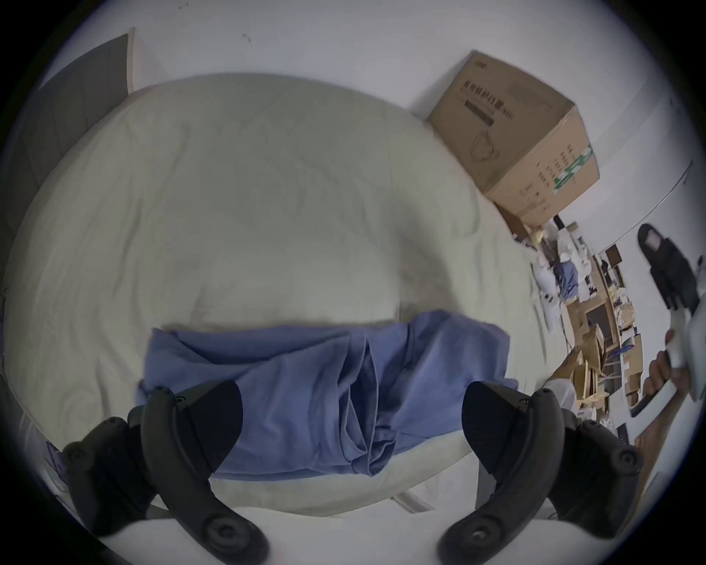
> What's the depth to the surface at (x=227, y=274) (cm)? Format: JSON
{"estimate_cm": 19.5}
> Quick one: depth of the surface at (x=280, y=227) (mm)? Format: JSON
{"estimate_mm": 240}
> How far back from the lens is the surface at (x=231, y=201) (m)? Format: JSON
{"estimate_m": 0.229}
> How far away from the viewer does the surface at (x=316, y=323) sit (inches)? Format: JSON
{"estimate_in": 8.3}
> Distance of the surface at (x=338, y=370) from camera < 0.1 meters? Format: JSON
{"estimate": false}
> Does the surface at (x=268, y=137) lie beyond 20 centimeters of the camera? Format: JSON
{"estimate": true}
